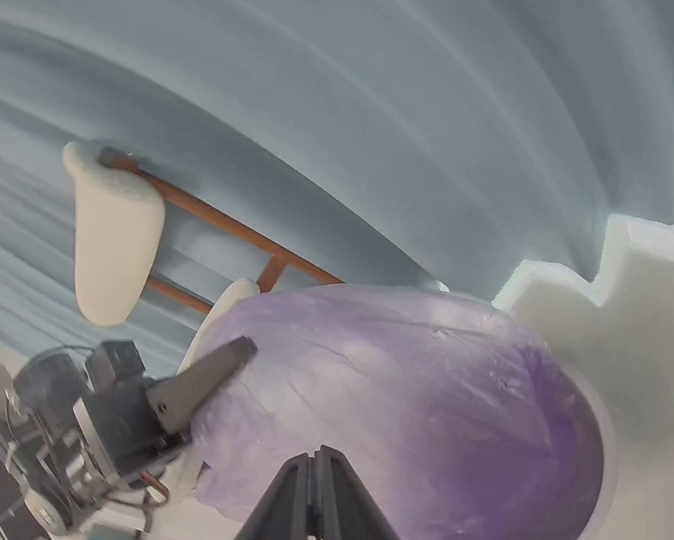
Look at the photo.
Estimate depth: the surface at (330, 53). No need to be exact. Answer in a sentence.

The camera sees the surface at (330, 53) at a depth of 31 cm.

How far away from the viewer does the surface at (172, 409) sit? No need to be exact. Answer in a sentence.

In camera coordinates, the surface at (172, 409) has a depth of 13 cm.

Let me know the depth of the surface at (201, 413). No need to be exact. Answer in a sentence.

Measured from the camera, the surface at (201, 413) is 13 cm away.

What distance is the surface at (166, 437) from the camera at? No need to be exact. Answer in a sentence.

In this image, the depth of the surface at (166, 437) is roughly 13 cm.

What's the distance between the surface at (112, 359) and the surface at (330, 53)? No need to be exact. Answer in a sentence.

From the surface at (112, 359) to the surface at (330, 53) it is 39 cm.

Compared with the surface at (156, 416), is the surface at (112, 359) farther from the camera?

yes

